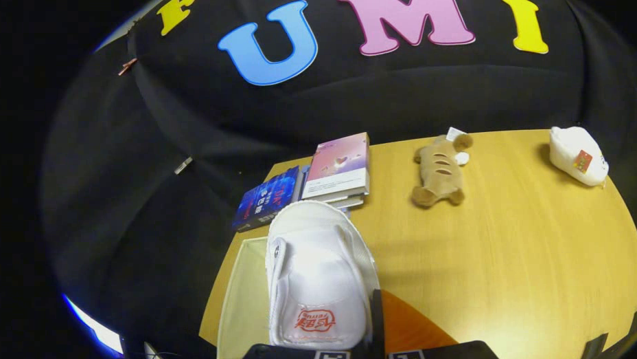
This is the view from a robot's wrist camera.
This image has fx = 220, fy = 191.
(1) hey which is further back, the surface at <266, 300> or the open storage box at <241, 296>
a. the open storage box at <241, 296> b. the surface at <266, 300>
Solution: b.
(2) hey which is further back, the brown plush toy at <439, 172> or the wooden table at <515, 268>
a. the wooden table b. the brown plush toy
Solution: b.
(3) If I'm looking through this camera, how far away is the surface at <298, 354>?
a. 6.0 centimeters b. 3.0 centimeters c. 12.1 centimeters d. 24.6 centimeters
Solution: a.
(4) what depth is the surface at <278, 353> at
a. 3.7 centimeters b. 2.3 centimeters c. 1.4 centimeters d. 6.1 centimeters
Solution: d.
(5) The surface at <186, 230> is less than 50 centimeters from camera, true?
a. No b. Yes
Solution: a.
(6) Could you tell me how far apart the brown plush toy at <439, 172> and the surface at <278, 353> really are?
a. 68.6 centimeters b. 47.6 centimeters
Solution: b.
